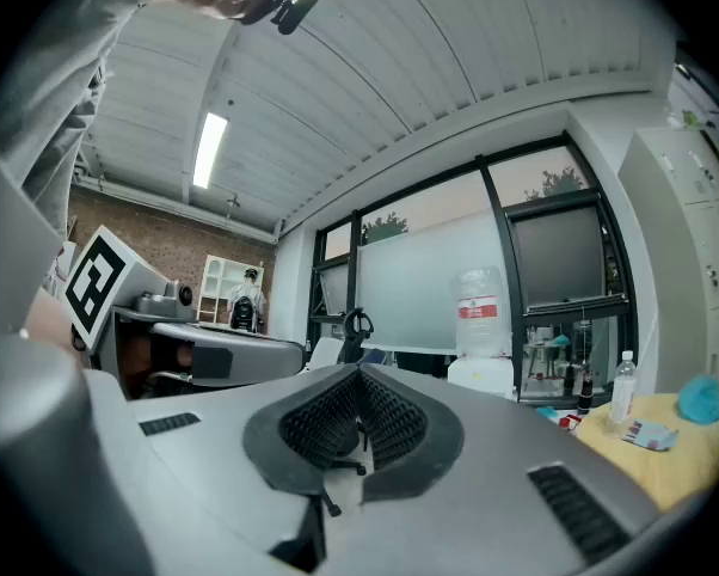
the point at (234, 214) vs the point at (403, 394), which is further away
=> It's the point at (234, 214).
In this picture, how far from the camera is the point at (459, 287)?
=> 0.85 m from the camera.
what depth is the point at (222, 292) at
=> Maybe 2.50 m.
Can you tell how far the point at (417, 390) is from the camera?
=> Maybe 0.08 m.
